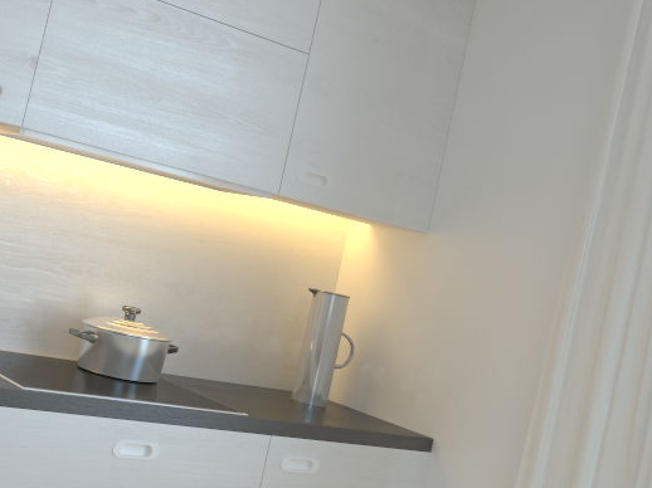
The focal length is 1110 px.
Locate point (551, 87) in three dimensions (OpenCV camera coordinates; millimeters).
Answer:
(657, -458, 3266)

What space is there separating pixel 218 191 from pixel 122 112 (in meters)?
0.72

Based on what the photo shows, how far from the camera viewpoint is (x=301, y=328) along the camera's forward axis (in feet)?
12.4

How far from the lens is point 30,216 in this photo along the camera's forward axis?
3134mm

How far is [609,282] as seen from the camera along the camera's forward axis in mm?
2928

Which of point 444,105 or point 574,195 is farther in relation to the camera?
point 444,105

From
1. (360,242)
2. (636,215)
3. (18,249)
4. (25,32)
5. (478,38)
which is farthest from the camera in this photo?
(360,242)

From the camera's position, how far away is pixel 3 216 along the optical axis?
3084mm

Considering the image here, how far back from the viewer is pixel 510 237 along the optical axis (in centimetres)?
329

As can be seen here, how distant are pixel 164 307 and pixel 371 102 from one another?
2.94 ft

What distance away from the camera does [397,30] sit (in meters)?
3.39

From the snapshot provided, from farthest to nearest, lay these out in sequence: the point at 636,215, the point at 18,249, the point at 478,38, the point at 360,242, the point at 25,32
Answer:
the point at 360,242 → the point at 478,38 → the point at 18,249 → the point at 636,215 → the point at 25,32

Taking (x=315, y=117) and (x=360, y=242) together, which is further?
(x=360, y=242)

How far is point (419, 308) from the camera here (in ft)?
11.6

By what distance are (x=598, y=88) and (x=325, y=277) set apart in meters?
1.16

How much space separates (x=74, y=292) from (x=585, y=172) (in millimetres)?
1497

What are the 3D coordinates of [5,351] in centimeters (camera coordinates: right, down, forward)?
(-90, 30, 311)

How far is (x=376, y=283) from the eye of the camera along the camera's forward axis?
370 centimetres

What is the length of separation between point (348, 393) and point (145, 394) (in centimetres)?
97

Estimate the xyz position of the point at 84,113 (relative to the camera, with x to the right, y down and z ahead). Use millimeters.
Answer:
(-611, -329, 2780)

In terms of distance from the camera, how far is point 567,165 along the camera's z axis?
317 centimetres

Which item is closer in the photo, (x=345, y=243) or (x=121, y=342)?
(x=121, y=342)

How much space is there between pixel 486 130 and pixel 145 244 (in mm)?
1101
